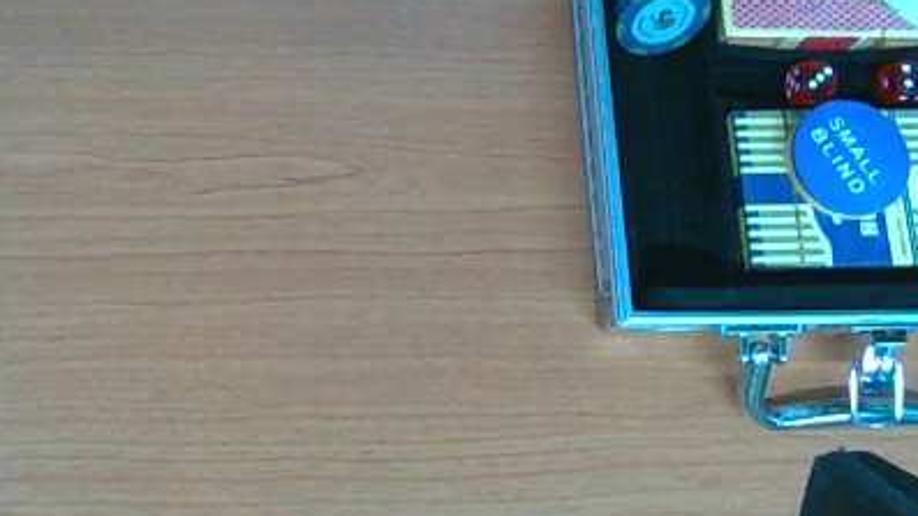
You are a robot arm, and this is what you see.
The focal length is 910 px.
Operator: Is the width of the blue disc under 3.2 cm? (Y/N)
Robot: N
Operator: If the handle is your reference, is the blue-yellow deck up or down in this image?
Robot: up
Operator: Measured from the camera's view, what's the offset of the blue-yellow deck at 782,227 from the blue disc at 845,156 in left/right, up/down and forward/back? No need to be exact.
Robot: left 3 cm; down 3 cm; back 0 cm
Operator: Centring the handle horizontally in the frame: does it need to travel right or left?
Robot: left
